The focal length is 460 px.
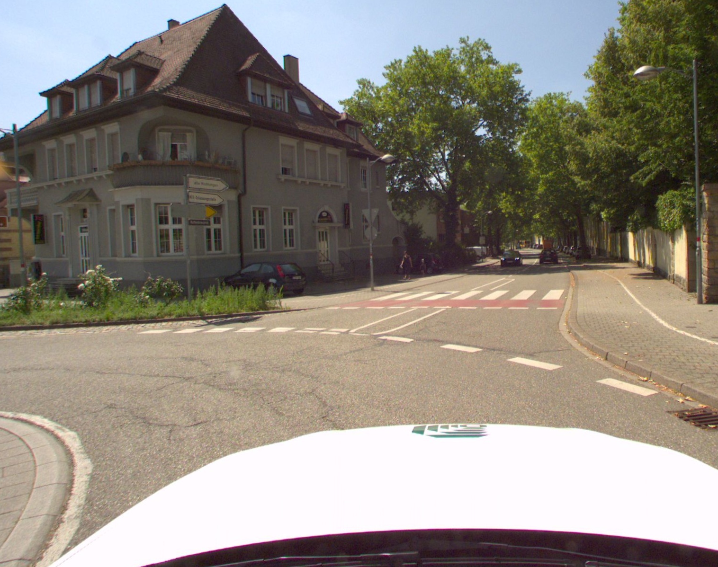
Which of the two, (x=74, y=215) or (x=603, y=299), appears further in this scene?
(x=74, y=215)

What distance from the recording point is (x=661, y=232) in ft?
57.4

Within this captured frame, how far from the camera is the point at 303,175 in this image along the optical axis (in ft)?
87.2

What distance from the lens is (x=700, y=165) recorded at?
1128 centimetres

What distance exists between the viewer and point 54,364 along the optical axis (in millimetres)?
8658

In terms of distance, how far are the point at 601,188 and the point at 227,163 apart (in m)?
17.2

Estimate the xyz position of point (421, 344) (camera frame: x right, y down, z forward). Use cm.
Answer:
(111, 100, 771)

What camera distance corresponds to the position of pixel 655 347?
5814 mm

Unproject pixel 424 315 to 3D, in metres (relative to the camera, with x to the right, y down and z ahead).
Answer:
(1.66, 0.77, 11.13)

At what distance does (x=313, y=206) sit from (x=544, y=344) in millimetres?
21773

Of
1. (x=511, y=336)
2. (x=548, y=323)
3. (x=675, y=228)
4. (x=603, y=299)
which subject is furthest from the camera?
(x=675, y=228)

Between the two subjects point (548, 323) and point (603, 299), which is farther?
point (603, 299)

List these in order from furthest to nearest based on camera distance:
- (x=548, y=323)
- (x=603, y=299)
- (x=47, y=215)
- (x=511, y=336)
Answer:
(x=47, y=215)
(x=603, y=299)
(x=548, y=323)
(x=511, y=336)

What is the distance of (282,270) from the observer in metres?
19.6

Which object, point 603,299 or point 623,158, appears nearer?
point 603,299

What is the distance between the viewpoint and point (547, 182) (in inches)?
1537

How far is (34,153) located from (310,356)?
1130 inches

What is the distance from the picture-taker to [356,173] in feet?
107

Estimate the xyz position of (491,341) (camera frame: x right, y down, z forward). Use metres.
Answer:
(2.25, 0.96, 7.50)

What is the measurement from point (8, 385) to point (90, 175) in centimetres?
1962

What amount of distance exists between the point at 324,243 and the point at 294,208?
4837mm

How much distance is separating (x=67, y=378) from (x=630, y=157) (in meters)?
18.4

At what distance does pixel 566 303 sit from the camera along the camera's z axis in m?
11.9
